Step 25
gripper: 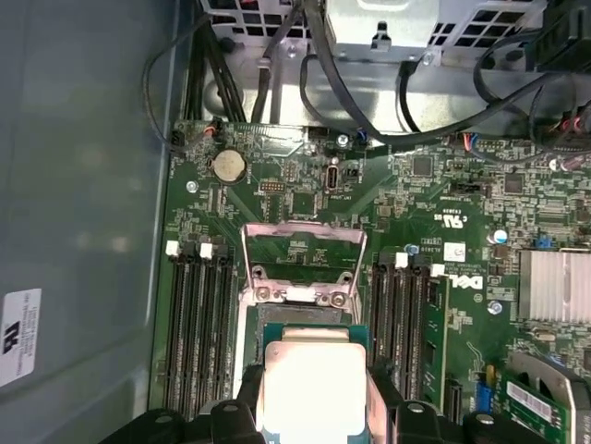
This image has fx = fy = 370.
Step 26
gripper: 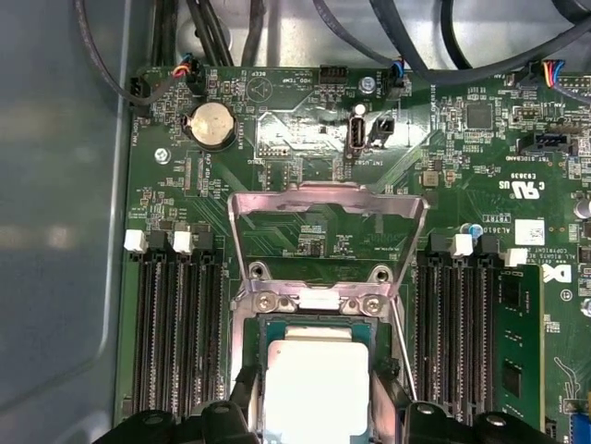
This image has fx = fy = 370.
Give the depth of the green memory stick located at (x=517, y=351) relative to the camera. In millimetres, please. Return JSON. {"value_mm": 141}
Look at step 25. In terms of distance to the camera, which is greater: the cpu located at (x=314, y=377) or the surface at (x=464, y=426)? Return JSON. {"value": "cpu located at (x=314, y=377)"}
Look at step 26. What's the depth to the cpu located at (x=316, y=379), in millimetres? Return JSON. {"value_mm": 148}
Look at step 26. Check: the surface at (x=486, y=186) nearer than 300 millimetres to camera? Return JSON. {"value": true}
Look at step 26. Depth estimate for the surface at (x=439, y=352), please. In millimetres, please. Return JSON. {"value_mm": 159}
